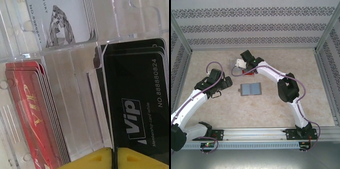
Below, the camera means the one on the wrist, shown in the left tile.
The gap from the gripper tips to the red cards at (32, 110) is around 6.8 cm.
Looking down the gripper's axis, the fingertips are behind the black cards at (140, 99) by 3.3 cm.
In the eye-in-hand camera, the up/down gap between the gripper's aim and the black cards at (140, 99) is 1.1 cm up.
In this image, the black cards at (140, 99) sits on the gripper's right.
